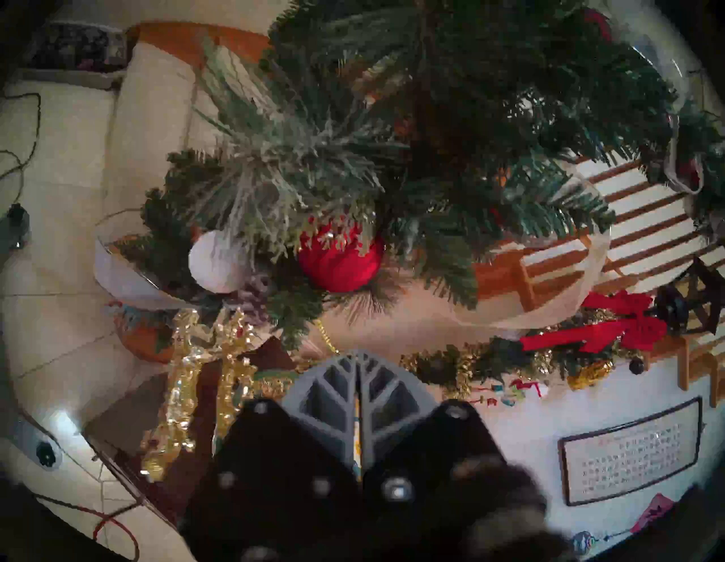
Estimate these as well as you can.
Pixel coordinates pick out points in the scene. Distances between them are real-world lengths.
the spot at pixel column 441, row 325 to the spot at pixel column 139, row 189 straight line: 1229 mm
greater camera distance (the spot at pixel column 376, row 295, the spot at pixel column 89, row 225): The spot at pixel column 89, row 225
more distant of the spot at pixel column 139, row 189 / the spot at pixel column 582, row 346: The spot at pixel column 139, row 189
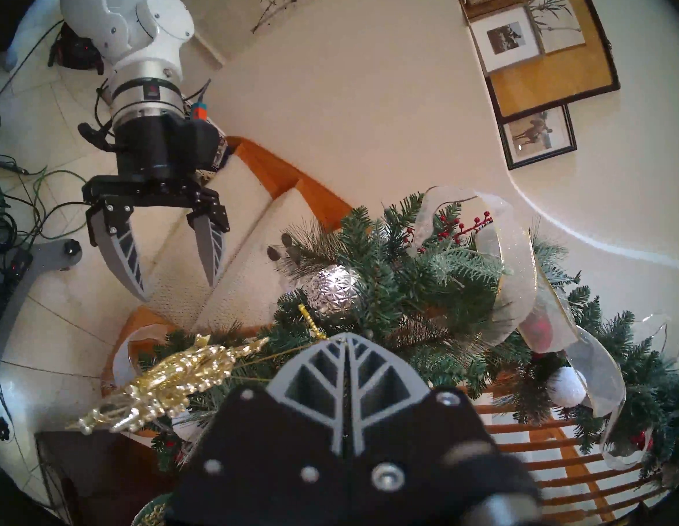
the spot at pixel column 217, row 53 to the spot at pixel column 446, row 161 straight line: 1254 mm
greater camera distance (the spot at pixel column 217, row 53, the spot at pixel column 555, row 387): The spot at pixel column 217, row 53
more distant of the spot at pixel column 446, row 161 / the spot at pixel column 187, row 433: The spot at pixel column 446, row 161
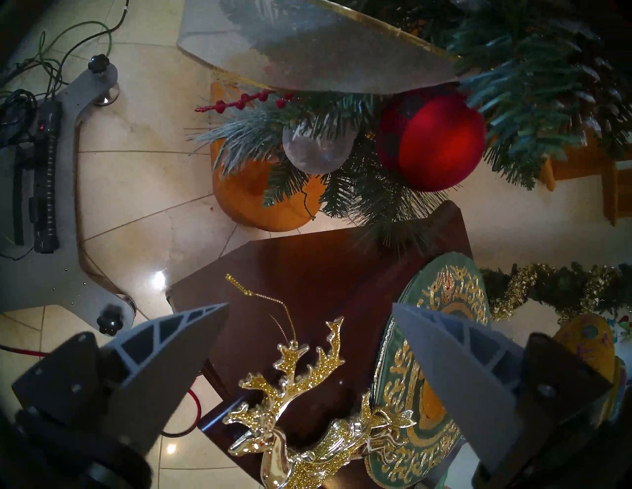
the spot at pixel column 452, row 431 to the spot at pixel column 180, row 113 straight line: 999 mm
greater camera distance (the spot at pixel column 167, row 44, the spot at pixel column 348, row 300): The spot at pixel column 167, row 44
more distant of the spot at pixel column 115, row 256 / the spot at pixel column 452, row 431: The spot at pixel column 115, row 256
